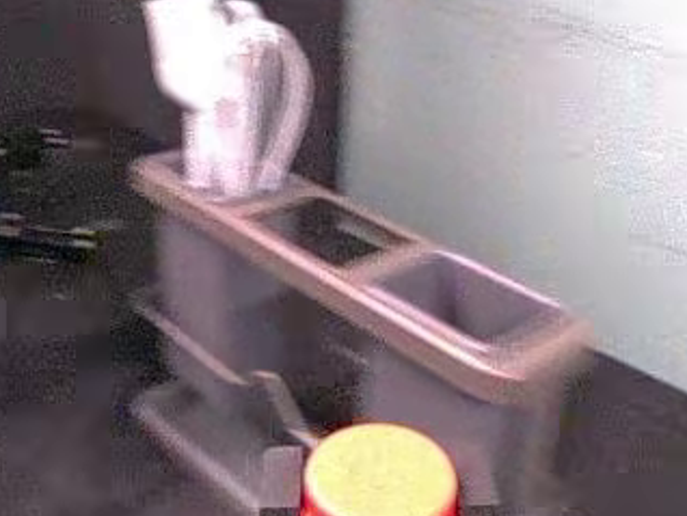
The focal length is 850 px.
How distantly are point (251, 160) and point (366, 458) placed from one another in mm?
279

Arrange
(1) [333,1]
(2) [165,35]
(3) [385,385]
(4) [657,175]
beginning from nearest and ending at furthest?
(3) [385,385] < (2) [165,35] < (4) [657,175] < (1) [333,1]

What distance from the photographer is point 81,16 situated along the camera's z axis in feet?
3.050

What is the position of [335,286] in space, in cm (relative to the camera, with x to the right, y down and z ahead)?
(-0.3, 1.0, 33.7)

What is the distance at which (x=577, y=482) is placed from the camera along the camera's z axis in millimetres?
495

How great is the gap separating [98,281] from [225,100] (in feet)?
0.922

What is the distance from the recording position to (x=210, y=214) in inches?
15.24

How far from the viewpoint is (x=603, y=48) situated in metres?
0.838

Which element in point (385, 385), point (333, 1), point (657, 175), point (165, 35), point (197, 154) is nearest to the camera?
point (385, 385)

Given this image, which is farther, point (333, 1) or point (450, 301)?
point (333, 1)

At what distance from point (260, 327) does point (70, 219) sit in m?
0.357

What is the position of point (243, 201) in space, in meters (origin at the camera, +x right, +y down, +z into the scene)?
(-0.047, -0.027, 0.395)

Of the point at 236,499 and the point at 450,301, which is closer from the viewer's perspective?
the point at 450,301

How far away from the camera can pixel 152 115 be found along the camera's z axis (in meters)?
1.031

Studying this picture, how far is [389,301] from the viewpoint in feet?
1.066

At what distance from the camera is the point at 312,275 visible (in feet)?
1.135

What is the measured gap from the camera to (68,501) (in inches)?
17.52

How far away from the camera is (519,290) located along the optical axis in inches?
13.30

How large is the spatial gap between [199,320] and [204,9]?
0.157m

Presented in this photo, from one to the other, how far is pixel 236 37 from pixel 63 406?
0.256 meters

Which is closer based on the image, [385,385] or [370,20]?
[385,385]

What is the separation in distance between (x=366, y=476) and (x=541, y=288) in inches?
34.29

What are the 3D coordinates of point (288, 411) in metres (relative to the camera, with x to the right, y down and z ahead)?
(-0.025, 0.068, 0.390)
